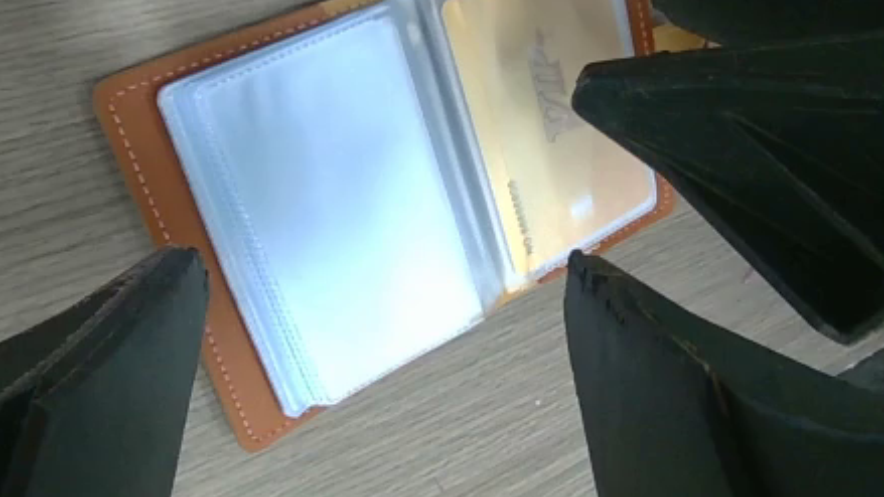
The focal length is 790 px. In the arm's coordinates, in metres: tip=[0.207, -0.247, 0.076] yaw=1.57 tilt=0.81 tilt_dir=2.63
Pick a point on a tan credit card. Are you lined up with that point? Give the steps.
Tan credit card: at (526, 29)
Where the gripper would land, going straight down: (285, 213)
Error right in the image ≈ 0.069 m
Error up in the image ≈ 0.044 m
Image right, in the arm's axes = (cos(yaw), sin(yaw)) = (cos(1.57), sin(1.57)) = (0.001, 1.000)
Image up, in the arm's axes = (-sin(yaw), cos(yaw)) = (-1.000, 0.001)
Move = error right × image right + error up × image up = 0.069 × (0.001, 1.000) + 0.044 × (-1.000, 0.001) = (-0.044, 0.069) m
Target = tip + move = (0.207, -0.247) + (-0.044, 0.069) = (0.163, -0.178) m
Distance to move = √((-0.044)² + 0.069²) = 0.082 m
Lined up (within 0.02 m)? 0.082 ≥ 0.02, so no
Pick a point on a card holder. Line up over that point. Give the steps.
Card holder: at (373, 159)
Where the gripper would land, going straight down: (285, 213)
Error right in the image ≈ 0.024 m
Error up in the image ≈ 0.011 m
Image right, in the arm's axes = (cos(yaw), sin(yaw)) = (cos(1.57), sin(1.57)) = (0.001, 1.000)
Image up, in the arm's axes = (-sin(yaw), cos(yaw)) = (-1.000, 0.001)
Move = error right × image right + error up × image up = 0.024 × (0.001, 1.000) + 0.011 × (-1.000, 0.001) = (-0.011, 0.024) m
Target = tip + move = (0.207, -0.247) + (-0.011, 0.024) = (0.196, -0.223) m
Distance to move = √((-0.011)² + 0.024²) = 0.026 m
Lined up before moving (within 0.02 m)? 0.026 ≥ 0.02, so no
